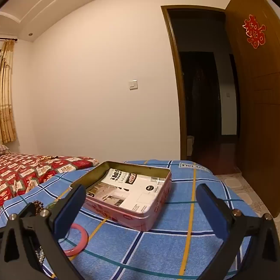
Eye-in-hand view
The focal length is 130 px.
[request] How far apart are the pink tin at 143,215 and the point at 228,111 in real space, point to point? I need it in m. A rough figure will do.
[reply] roughly 3.0 meters
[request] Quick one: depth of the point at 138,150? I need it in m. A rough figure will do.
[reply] roughly 1.4 meters
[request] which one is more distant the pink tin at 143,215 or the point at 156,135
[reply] the point at 156,135
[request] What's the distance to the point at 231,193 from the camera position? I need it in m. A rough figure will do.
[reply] roughly 0.2 meters
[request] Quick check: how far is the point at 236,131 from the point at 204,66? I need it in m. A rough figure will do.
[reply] roughly 1.6 meters
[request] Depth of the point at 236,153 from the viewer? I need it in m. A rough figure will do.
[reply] roughly 1.8 meters
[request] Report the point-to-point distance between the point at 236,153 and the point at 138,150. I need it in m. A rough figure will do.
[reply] roughly 1.7 meters
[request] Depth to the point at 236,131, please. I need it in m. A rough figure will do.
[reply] roughly 2.4 meters
